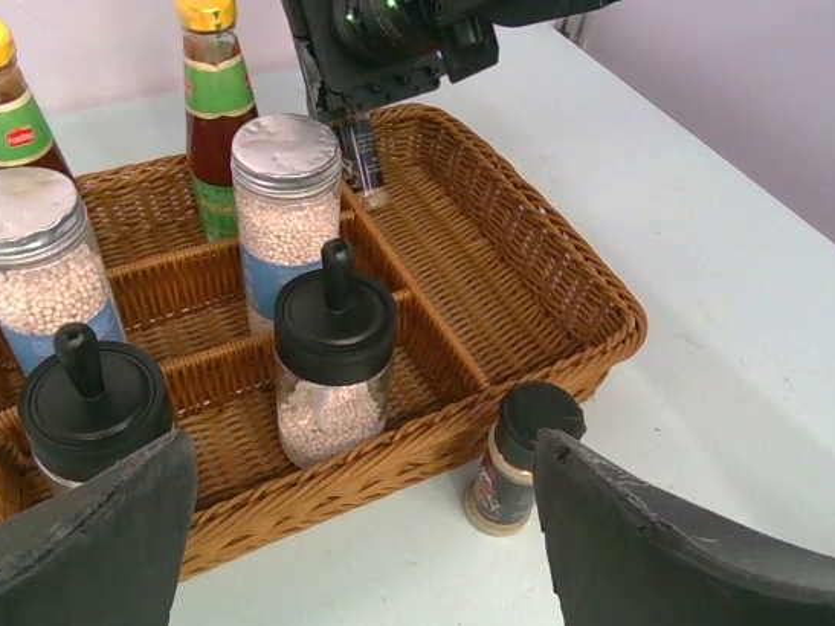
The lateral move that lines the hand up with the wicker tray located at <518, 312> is 11.0 cm right.
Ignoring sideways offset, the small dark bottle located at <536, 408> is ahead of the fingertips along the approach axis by 10.4 cm.
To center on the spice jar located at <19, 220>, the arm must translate left.
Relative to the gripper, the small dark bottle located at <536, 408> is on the right.
